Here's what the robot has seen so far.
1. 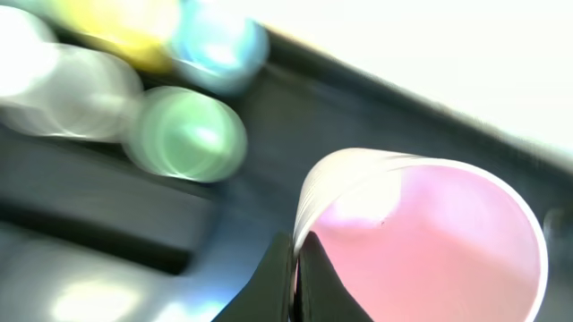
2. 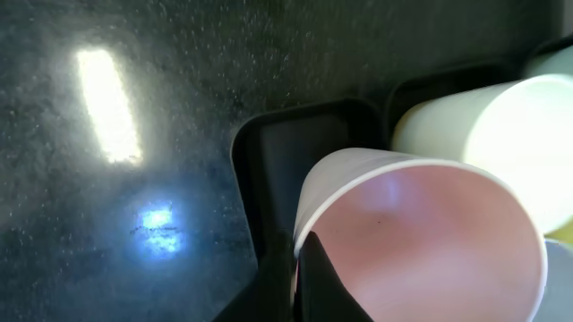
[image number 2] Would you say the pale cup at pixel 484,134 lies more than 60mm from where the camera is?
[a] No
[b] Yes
[b] Yes

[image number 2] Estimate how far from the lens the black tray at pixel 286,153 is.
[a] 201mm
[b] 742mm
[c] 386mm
[a] 201mm

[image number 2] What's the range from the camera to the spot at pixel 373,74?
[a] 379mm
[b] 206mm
[b] 206mm

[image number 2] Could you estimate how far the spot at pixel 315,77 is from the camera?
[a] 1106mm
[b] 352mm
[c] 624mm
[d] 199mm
[d] 199mm

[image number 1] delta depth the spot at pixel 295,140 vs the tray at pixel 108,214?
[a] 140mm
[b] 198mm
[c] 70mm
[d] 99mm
[c] 70mm

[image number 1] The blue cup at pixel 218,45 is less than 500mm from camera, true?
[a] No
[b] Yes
[b] Yes

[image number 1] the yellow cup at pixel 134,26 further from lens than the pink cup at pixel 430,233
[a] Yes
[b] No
[a] Yes

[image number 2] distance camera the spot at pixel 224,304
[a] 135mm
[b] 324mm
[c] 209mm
[c] 209mm

